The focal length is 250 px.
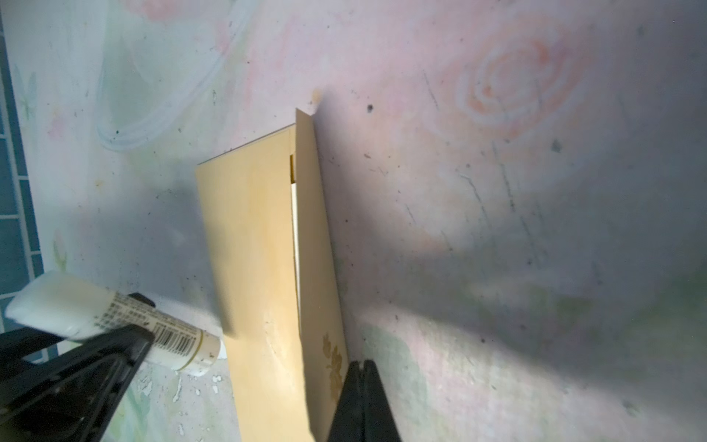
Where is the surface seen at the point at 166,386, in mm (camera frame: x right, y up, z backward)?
(-197, -147, -252)

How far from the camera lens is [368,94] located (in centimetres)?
11.6

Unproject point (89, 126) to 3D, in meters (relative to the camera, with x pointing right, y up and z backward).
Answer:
(-0.287, 0.105, -0.265)

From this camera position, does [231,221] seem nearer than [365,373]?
No

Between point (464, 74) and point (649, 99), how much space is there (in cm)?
5.5

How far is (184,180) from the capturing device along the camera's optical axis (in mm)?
194

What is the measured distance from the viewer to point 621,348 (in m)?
0.085

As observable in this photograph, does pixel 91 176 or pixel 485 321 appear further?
pixel 91 176

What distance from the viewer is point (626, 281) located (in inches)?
3.24

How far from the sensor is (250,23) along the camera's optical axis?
14.5cm

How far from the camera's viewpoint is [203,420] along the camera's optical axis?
0.224 meters

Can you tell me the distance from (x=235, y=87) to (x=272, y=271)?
111 millimetres

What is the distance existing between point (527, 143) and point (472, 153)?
0.018m

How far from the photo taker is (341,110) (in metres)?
0.123

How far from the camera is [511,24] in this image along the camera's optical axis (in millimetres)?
89

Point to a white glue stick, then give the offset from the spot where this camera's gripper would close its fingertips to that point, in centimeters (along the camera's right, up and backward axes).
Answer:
(114,318), offset (-12.2, 1.0, -3.0)

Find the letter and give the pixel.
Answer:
[294, 213]

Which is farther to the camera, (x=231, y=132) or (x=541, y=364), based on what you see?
(x=231, y=132)

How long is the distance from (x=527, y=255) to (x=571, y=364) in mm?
40

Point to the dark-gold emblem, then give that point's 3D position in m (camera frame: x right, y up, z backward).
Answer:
(332, 356), at (-0.013, -0.058, -0.123)
